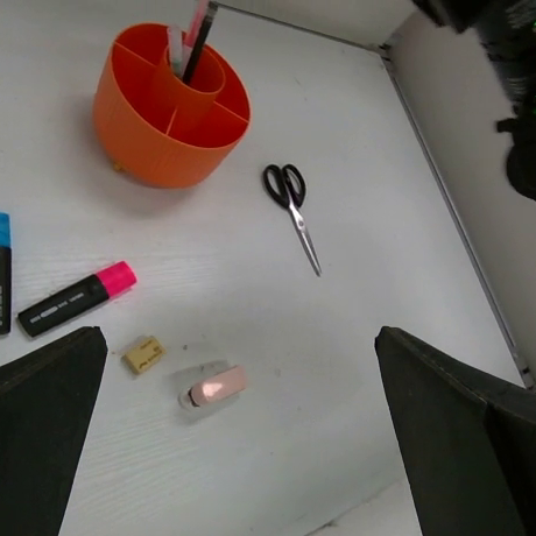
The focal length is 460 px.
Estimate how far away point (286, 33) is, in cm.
73.4
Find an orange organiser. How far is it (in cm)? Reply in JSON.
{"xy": [171, 105], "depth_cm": 42.1}
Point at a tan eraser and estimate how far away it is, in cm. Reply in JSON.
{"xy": [145, 352], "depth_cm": 40.9}
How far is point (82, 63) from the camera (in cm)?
49.8
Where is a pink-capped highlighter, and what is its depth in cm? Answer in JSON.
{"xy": [75, 301], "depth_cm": 39.0}
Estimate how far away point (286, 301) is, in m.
0.534
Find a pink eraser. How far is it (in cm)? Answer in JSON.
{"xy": [214, 386], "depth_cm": 40.5}
